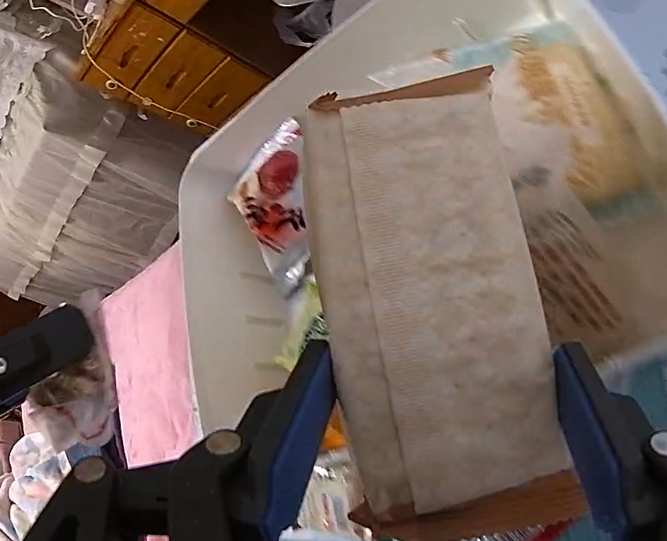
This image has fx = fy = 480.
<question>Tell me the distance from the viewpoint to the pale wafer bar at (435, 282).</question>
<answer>Close to 11.4 centimetres.</answer>
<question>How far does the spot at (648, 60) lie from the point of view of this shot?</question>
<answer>Close to 21.7 centimetres.</answer>
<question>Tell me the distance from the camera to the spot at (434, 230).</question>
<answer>That's 11.7 centimetres.</answer>
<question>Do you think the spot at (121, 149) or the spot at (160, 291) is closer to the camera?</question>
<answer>The spot at (160, 291) is the nearer one.</answer>
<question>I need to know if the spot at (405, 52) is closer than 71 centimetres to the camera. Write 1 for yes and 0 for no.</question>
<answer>1</answer>
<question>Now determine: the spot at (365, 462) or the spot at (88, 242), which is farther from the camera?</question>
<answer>That would be the spot at (88, 242).</answer>
